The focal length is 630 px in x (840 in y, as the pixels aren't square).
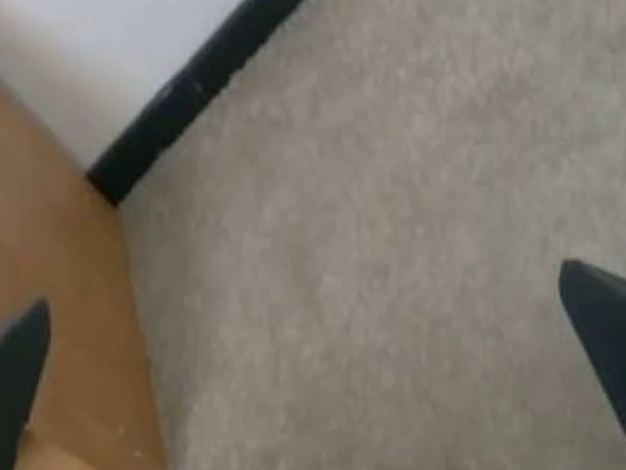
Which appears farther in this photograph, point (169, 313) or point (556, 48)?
point (169, 313)

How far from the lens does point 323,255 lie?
1.948 ft

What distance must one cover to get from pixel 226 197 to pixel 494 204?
0.29 m

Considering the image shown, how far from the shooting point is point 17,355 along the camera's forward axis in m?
0.11

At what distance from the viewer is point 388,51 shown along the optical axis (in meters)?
0.65

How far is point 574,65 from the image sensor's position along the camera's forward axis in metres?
0.54

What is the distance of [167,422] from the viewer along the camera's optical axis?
60.4 centimetres

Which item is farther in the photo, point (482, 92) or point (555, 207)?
point (482, 92)

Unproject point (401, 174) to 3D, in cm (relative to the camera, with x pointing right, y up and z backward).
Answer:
(7.9, 4.1, -58.5)

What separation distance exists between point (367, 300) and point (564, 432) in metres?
0.18

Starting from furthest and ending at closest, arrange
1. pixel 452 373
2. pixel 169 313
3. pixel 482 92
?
pixel 169 313, pixel 482 92, pixel 452 373

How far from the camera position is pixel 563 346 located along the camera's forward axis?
460 millimetres

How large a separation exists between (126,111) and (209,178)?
0.394 ft

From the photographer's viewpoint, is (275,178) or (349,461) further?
(275,178)

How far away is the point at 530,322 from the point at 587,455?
0.08 m

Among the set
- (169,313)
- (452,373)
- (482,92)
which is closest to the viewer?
(452,373)

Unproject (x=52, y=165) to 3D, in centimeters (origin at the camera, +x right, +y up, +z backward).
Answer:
(-28.7, 5.7, -67.1)

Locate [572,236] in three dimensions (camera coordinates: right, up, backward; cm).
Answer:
(19.1, -0.1, -48.6)

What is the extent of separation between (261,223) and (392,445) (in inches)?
9.13

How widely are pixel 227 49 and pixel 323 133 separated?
0.530 ft

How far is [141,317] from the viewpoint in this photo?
67.8cm

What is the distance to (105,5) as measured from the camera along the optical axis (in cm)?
65.6

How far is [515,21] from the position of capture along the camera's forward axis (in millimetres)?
588
